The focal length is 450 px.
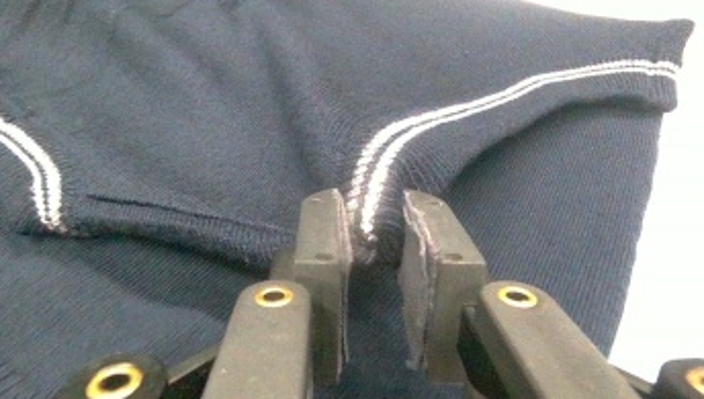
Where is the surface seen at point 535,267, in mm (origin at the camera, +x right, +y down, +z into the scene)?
(67, 25, 165)

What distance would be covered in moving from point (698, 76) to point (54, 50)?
1.161 feet

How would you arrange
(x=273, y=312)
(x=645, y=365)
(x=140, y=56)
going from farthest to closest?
(x=140, y=56)
(x=645, y=365)
(x=273, y=312)

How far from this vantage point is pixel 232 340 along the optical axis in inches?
2.43

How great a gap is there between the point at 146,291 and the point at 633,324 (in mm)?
165

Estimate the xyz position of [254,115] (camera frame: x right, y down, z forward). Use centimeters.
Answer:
(-4.3, -3.7, 19.5)

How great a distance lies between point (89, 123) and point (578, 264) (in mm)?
207

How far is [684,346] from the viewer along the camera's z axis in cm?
15.2

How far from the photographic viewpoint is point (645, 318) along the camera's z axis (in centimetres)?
15.6

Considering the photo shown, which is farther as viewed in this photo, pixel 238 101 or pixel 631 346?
pixel 238 101

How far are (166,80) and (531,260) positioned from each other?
7.03 inches

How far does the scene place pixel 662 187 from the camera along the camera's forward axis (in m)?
0.201

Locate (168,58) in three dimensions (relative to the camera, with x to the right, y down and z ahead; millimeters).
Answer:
(-90, -69, 217)

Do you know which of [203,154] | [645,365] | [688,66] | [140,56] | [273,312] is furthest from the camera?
[688,66]

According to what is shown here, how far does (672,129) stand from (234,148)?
214 mm

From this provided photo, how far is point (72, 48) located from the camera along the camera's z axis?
22.2 centimetres

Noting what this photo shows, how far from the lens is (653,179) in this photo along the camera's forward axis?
0.656 ft

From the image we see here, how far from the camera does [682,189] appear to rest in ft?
0.660

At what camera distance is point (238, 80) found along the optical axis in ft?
0.681

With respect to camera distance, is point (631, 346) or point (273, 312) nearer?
point (273, 312)

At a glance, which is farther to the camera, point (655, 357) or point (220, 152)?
point (220, 152)

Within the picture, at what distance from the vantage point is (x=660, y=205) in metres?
0.193

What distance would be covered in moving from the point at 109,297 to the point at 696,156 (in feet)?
0.854
